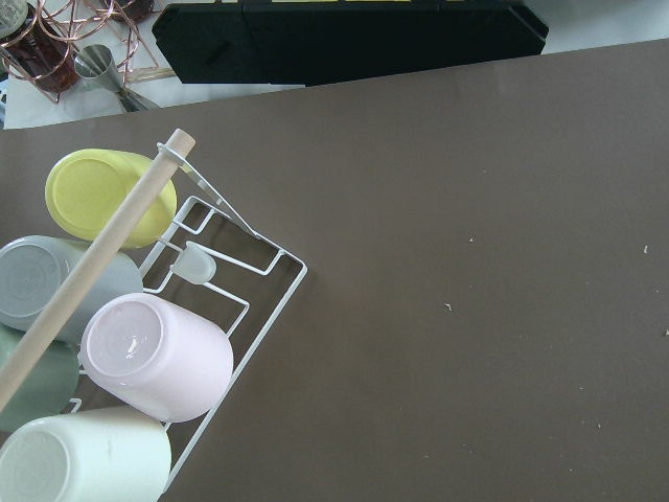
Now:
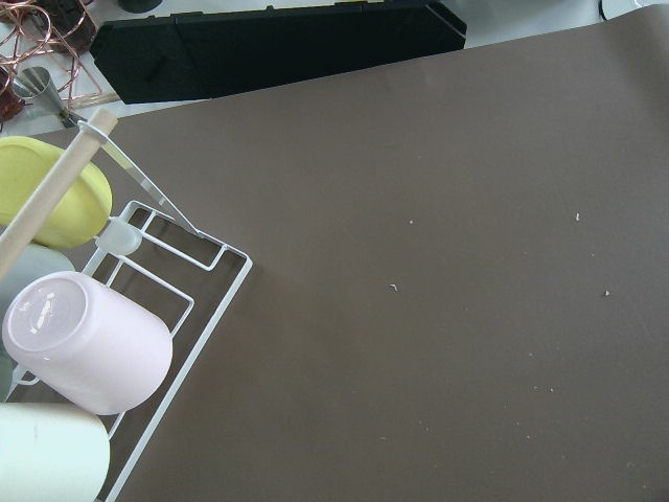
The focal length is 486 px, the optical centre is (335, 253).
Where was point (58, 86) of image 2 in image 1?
[116, 61]
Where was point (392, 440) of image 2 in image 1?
[435, 459]
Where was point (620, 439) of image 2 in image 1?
[663, 482]
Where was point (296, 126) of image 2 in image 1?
[359, 127]
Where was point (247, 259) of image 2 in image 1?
[303, 267]
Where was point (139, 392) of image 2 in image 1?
[201, 406]
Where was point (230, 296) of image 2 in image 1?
[284, 301]
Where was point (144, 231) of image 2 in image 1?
[202, 228]
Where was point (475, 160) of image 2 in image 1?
[543, 179]
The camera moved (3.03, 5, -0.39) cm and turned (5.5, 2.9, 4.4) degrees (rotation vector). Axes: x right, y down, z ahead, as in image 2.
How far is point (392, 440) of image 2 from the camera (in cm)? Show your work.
Same point in image 1: (435, 459)
Lens distortion: small
Corrected for the turn = (435, 459) rotated by (-5.5, -2.9, -4.4) degrees = (431, 506)
Shift in y = 506 - 440 = 66 px
Pixels from centre = 506 - 253 = 253 px
Depth = (focal length * move down - pixels from centre * move ahead) / shift = (486 * 5 - 253 * (-0.39)) / 66 = (2430 - (-98.67)) / 66 = 2528.67 / 66 = 38.3 cm
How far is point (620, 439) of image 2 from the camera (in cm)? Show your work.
Same point in image 1: (663, 482)
Lens distortion: small
Corrected for the turn = (663, 482) rotated by (-5.5, -2.9, -4.4) degrees = (661, 507)
Shift in y = 507 - 439 = 68 px
Pixels from centre = 507 - 253 = 254 px
Depth = (focal length * move down - pixels from centre * move ahead) / shift = (486 * 5 - 254 * (-0.39)) / 68 = (2430 - (-99.06)) / 68 = 2529.06 / 68 = 37.2 cm
